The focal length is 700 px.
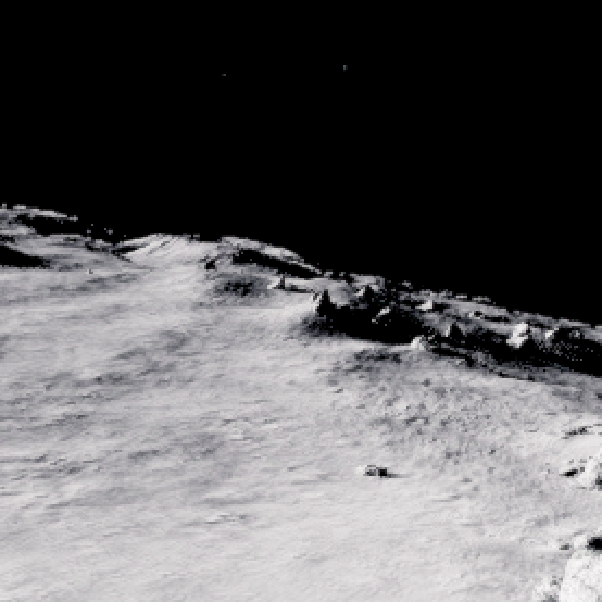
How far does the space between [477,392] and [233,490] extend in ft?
120

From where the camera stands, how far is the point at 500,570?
20021 mm

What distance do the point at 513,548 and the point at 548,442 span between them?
21772 mm

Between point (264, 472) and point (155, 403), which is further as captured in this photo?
point (155, 403)

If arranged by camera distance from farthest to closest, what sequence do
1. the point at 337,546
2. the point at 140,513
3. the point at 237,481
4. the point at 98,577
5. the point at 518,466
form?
the point at 518,466 → the point at 237,481 → the point at 140,513 → the point at 337,546 → the point at 98,577

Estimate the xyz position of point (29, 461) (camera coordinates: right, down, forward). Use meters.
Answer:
(-13.68, 8.21, 32.51)

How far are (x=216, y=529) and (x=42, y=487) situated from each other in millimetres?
9673

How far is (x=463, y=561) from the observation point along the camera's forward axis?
2090 centimetres

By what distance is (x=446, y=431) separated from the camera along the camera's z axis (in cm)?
4655

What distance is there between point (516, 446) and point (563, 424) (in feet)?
24.7

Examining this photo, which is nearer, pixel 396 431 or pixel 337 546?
pixel 337 546

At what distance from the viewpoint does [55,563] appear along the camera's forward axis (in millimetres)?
18547

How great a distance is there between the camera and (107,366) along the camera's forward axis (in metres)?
58.6

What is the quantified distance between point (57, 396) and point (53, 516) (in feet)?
79.1

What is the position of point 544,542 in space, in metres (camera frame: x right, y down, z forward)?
(7.88, 8.25, 24.43)

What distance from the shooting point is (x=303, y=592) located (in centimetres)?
1712

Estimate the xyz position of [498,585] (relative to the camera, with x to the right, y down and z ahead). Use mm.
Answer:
(4885, 7375, 18262)

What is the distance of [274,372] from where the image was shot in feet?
206

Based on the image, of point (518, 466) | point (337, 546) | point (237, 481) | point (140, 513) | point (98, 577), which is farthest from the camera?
point (518, 466)

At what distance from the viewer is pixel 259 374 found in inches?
2412

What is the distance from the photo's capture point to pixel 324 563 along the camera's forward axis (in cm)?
1991

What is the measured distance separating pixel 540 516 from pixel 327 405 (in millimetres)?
24619
